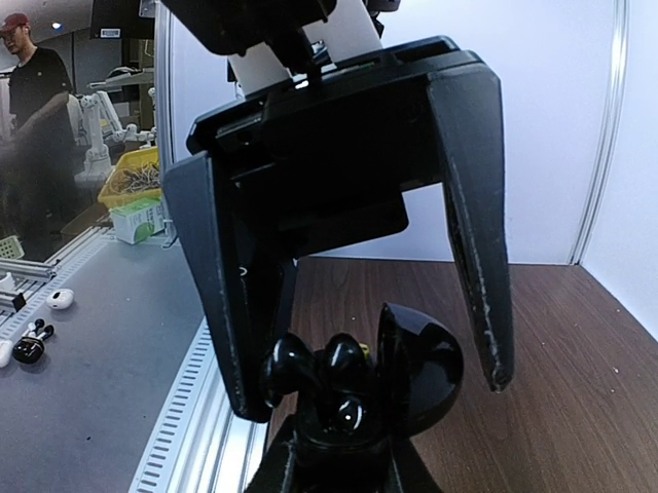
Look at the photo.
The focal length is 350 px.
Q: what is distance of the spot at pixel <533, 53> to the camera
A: approximately 58.3 cm
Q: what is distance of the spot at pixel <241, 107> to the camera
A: approximately 11.3 cm
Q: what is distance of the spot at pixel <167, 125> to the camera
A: approximately 64.8 cm
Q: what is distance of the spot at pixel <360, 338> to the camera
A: approximately 49.4 cm
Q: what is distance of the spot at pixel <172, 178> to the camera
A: approximately 9.8 cm
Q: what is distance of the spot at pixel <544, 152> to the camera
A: approximately 67.7 cm
